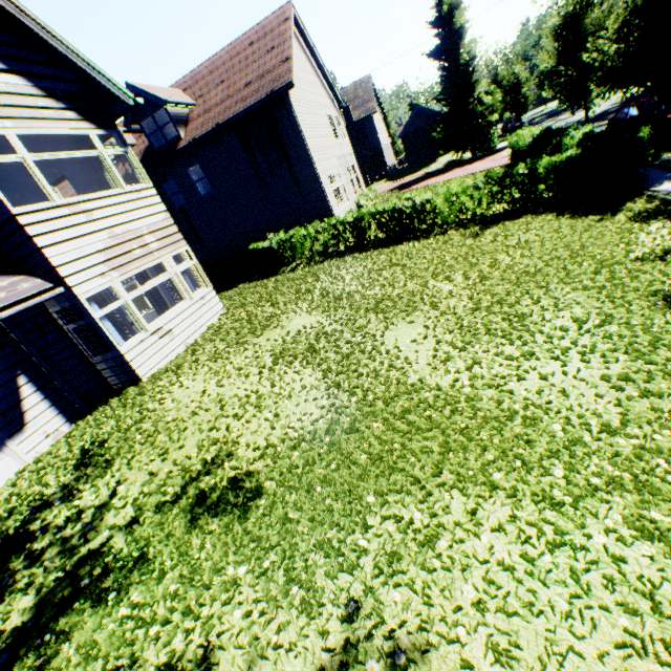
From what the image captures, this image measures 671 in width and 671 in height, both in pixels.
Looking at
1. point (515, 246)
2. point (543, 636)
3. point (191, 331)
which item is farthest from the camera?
point (191, 331)

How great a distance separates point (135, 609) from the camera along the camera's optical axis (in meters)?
3.54

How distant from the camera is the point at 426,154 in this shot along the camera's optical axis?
3719 cm

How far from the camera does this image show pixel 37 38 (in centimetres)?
784

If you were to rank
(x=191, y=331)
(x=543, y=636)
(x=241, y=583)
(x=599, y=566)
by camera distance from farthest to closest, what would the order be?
(x=191, y=331), (x=241, y=583), (x=599, y=566), (x=543, y=636)

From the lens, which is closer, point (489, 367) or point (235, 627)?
point (235, 627)

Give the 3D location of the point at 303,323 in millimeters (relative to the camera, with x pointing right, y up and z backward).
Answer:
(-871, 328, -9141)

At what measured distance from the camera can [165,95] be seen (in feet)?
57.6

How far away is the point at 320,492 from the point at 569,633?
2.56m

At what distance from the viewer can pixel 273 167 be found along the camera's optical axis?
17641 millimetres

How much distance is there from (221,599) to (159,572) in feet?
3.04

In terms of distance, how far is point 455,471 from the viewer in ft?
12.7

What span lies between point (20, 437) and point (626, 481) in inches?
402

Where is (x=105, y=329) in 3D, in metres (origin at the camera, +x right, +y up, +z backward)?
(-5.47, 0.14, -7.97)

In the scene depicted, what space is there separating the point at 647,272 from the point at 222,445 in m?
8.55

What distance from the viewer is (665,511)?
3051 millimetres

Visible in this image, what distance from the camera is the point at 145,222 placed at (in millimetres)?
9695

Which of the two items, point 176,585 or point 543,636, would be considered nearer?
point 543,636

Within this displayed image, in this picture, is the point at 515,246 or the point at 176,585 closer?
the point at 176,585

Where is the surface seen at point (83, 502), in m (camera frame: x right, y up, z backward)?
(-3.99, -2.65, -5.31)

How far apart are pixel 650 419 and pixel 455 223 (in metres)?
11.1

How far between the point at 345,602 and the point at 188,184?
21361 millimetres

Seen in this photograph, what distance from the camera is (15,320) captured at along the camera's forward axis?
7.39 metres
